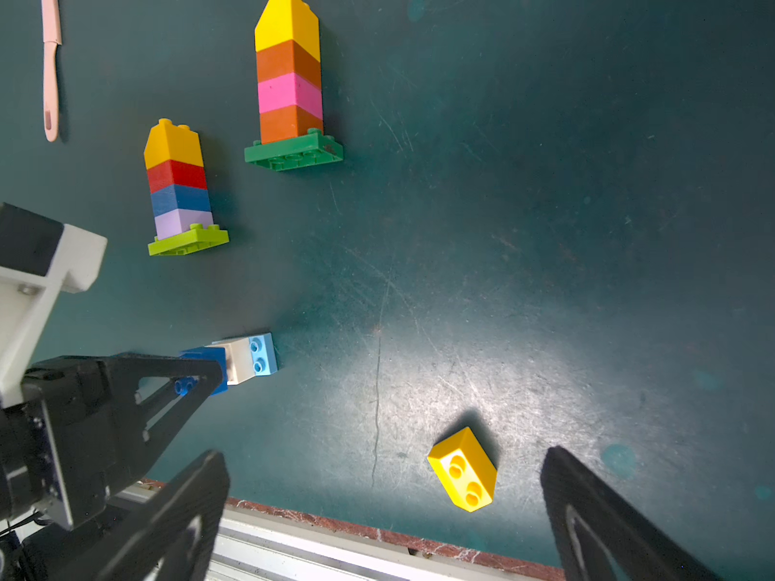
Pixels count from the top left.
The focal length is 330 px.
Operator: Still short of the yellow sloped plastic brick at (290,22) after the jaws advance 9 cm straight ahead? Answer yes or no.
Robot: Yes
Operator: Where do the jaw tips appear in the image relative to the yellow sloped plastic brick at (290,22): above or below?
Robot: Below
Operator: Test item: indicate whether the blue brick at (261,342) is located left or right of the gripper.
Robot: Left
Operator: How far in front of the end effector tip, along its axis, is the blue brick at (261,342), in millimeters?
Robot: 161 mm
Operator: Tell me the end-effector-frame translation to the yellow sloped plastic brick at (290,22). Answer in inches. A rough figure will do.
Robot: Left: 2 in / up: 5 in / forward: 8 in
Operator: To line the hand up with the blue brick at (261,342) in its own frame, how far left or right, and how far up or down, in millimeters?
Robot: Left: 98 mm / down: 73 mm
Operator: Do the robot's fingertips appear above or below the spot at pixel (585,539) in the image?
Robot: Above
